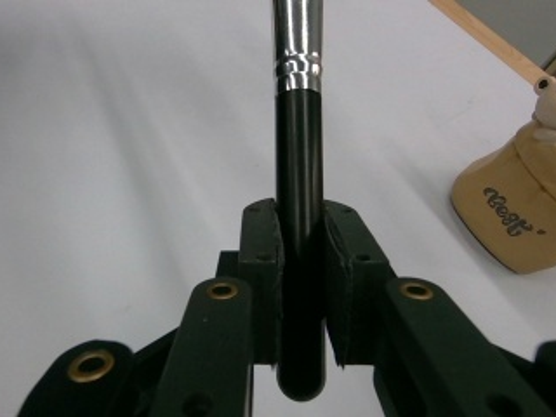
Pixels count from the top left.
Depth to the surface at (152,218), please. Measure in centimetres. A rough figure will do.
approximately 21 cm
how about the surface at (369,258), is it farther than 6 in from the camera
nope
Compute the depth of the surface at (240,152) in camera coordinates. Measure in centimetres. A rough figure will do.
approximately 25 cm
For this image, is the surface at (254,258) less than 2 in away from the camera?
nope
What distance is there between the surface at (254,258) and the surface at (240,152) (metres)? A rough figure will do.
approximately 0.19 m
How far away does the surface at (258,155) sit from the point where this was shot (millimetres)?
approximately 254 mm
